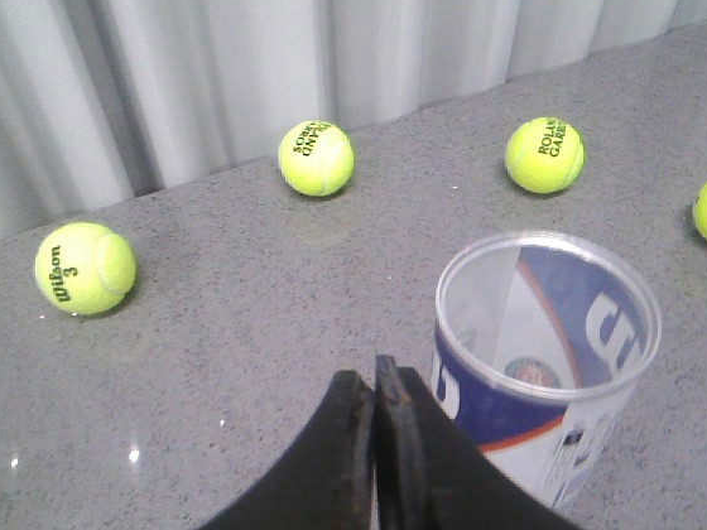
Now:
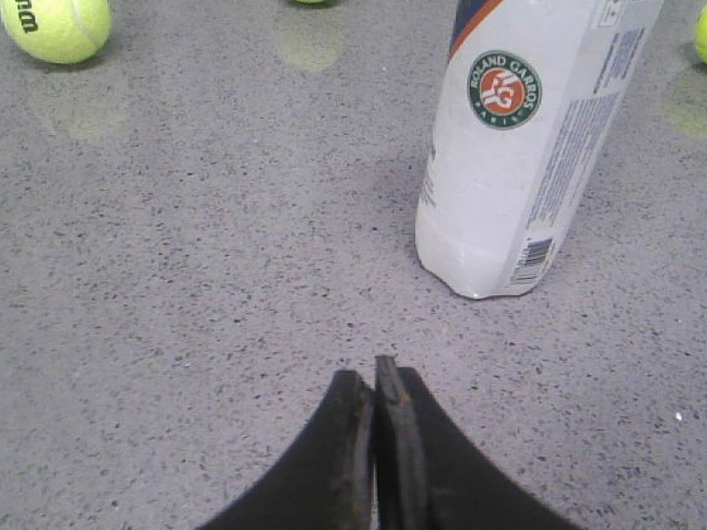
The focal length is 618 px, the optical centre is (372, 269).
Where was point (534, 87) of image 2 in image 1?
hidden
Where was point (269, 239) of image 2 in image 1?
hidden
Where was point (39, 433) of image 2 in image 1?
out of view
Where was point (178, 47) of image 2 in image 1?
[198, 271]
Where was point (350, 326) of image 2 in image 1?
out of view
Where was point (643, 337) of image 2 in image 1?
out of view
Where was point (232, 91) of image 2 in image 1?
[248, 327]
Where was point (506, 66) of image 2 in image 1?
hidden
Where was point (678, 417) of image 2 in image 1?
out of view
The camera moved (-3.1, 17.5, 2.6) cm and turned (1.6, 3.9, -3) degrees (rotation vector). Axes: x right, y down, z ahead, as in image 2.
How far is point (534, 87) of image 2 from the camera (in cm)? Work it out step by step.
Same point in image 1: hidden, so can't triangulate
Depth ≈ 22.5 cm
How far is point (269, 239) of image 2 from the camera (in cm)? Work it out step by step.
Same point in image 1: hidden, so can't triangulate
Depth ≈ 33.0 cm
